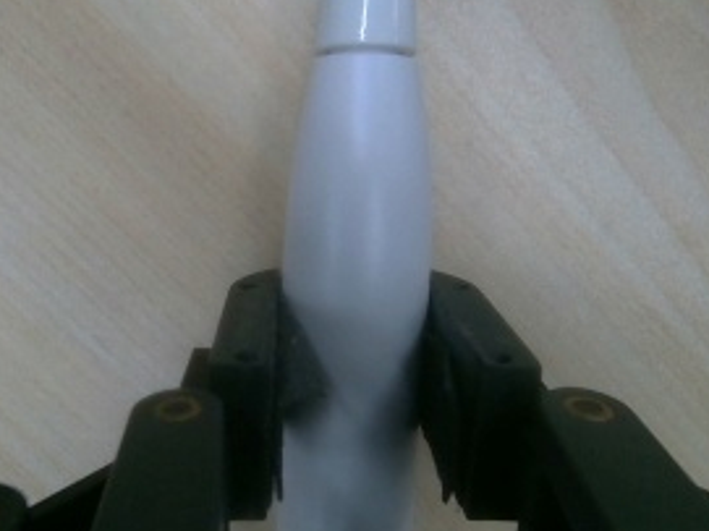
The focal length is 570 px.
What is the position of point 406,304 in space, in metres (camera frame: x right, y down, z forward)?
(0.008, 0.006, 0.087)

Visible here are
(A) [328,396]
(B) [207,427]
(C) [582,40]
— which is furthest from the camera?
(C) [582,40]

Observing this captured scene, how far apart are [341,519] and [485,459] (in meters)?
0.03

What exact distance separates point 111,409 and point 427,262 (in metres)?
0.08

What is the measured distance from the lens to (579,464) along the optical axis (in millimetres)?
63

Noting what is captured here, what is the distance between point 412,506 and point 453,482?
0.02m

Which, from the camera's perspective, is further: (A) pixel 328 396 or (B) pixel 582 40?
(B) pixel 582 40

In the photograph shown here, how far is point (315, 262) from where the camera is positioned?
0.09 meters

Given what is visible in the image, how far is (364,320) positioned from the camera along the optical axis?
3.36 inches

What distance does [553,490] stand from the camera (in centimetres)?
6.7

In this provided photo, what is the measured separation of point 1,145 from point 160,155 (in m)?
0.03

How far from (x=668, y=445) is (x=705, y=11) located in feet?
0.28

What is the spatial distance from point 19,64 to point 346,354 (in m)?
0.08

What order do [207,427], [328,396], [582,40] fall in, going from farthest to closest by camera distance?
1. [582,40]
2. [328,396]
3. [207,427]

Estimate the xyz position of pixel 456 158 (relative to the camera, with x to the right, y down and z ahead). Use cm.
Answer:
(1.9, -2.0, 11.2)

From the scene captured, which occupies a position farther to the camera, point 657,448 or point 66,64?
point 66,64

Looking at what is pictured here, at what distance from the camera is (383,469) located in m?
0.09

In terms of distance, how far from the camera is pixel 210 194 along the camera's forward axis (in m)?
0.11

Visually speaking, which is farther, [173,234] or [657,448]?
[173,234]

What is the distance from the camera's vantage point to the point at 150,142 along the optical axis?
0.355ft

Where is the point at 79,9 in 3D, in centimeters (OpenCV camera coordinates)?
(-5.2, -4.8, 10.2)

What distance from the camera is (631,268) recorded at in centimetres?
11.9

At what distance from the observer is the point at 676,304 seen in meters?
0.12
